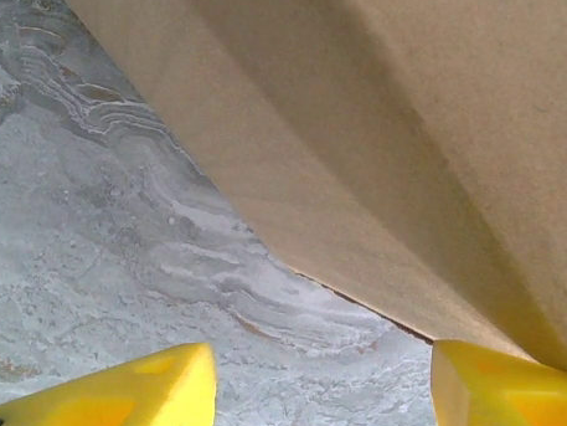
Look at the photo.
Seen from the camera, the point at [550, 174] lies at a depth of 6.2 centimeters.
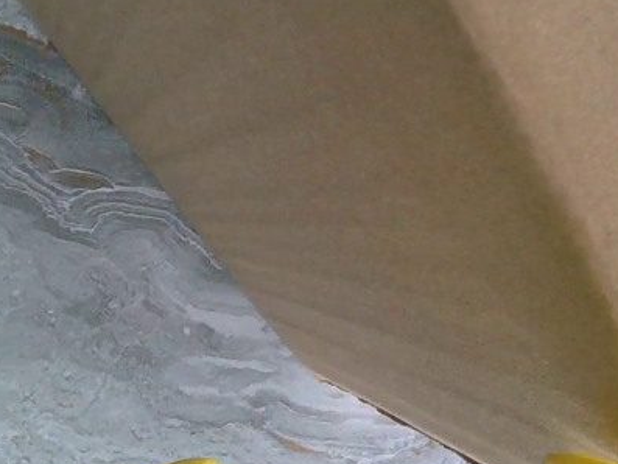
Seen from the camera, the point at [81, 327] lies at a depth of 19.2 centimeters.
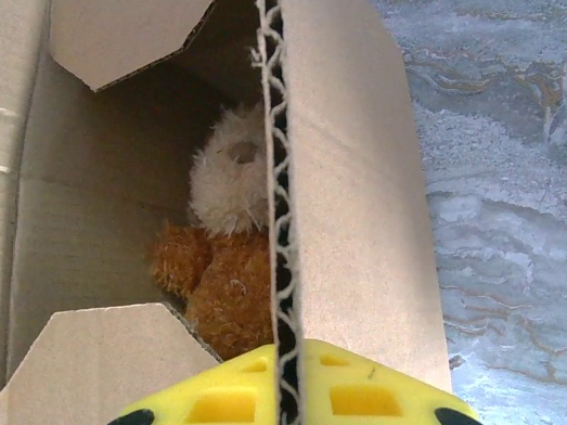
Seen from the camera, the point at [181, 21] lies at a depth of 15.6 centimeters.
